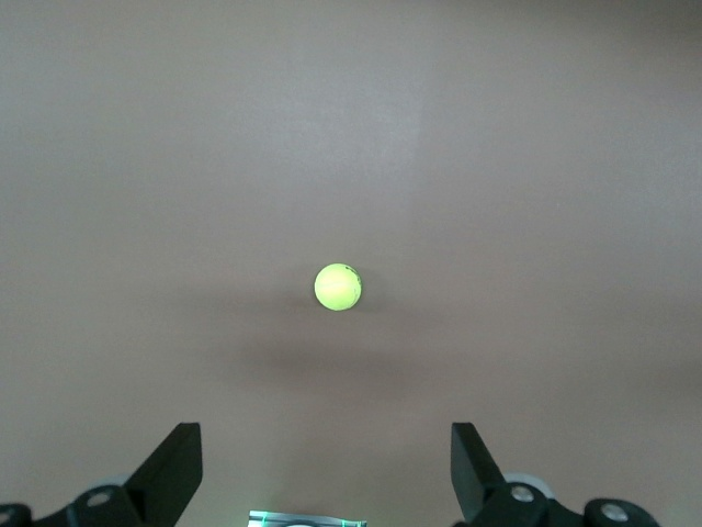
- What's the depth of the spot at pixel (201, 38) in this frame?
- 568 millimeters
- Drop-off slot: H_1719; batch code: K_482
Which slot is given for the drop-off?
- H_1719
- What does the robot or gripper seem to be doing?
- It seems to be approaching the round object on the surface, perhaps to pick it up.
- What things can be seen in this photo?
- There is a yellow-green ball on a plain greyish surface, two black gripper fingers, and part of a light-coloured object at the bottom edge.
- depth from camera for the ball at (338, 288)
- 585 millimeters
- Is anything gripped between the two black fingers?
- No, the space between the fingers is empty.
